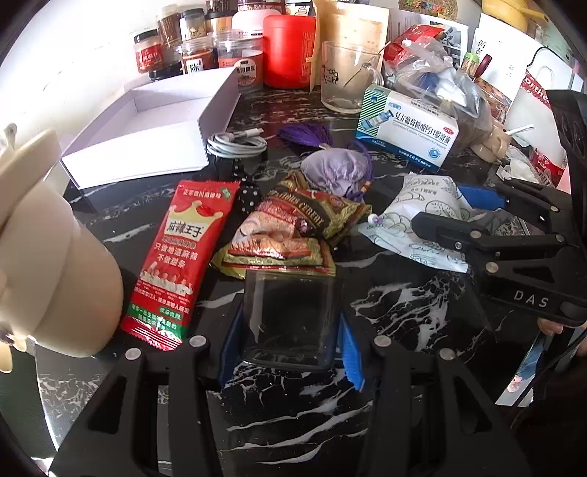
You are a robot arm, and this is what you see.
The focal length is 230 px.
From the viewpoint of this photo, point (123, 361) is 0.057 m away.
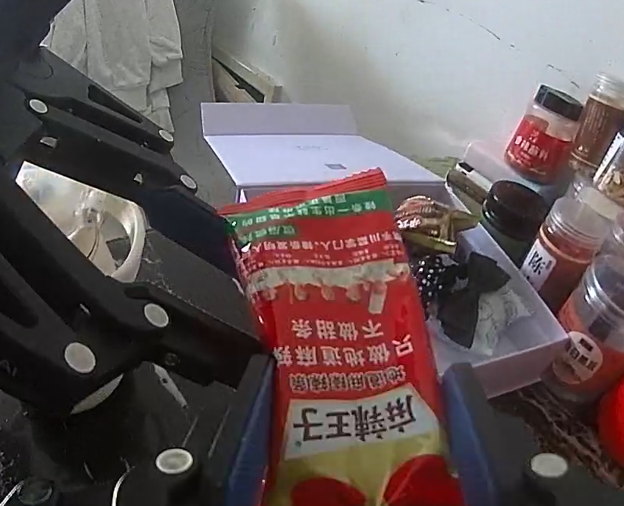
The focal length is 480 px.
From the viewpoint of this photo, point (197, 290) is 0.404 m away.
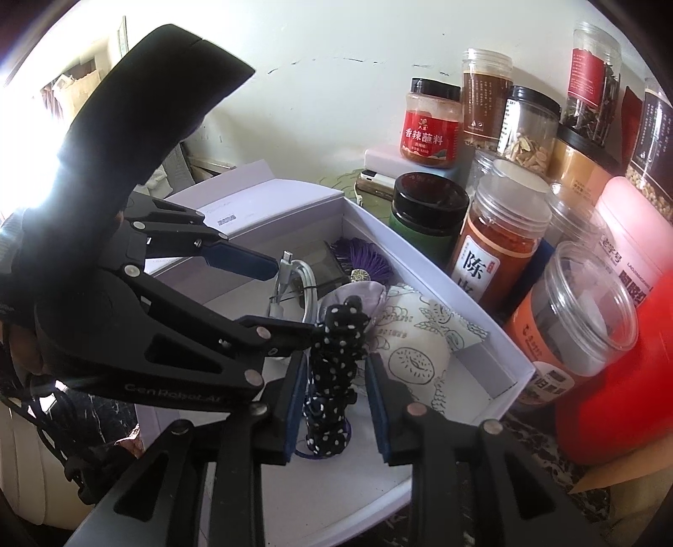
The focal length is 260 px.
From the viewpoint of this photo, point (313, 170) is 0.492 m away.
